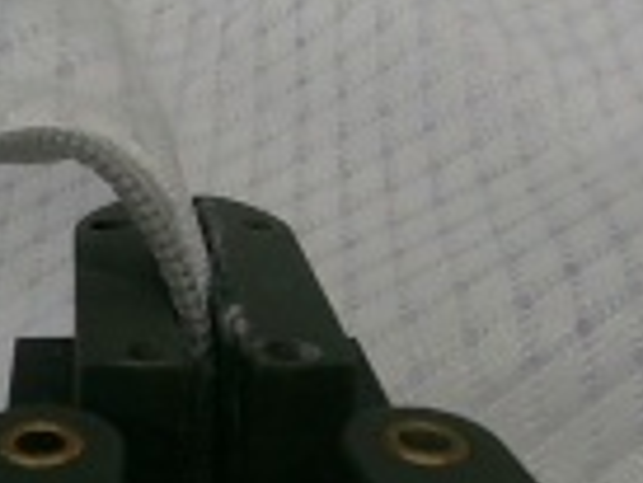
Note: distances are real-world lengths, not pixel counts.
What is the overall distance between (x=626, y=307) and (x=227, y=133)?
0.208ft

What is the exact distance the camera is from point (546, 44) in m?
0.175

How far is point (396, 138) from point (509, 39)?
2.8 centimetres

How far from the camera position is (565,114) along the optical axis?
6.54 inches

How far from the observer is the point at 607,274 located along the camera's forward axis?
0.149m

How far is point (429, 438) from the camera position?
7.8 centimetres

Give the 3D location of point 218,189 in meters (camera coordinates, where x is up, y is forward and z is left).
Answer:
(0.008, 0.158, 0.016)

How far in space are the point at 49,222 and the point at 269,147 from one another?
3.7 cm

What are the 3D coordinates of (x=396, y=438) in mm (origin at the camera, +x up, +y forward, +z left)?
(-14, 76, -5)

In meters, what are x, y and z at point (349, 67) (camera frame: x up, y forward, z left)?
(0.028, 0.172, -0.004)

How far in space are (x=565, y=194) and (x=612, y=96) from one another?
0.070 ft

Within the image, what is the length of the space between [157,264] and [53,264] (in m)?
0.060

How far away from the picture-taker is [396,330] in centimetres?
14.5

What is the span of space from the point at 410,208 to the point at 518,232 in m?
0.015

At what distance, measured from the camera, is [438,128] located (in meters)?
0.165

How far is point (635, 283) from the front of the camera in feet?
0.486

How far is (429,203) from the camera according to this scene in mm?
157

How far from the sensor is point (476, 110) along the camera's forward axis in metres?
0.167
